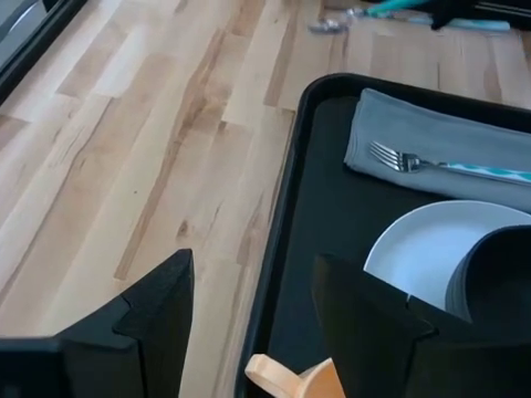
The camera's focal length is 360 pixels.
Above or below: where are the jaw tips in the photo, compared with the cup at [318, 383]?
Above.
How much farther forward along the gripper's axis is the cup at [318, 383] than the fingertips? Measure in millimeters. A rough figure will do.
75
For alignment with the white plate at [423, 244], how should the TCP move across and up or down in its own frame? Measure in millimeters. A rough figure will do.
right by 194, then down by 107
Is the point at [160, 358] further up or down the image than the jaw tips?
Down.
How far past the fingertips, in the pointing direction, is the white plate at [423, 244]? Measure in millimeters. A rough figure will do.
229
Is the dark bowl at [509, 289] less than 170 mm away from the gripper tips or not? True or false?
False.
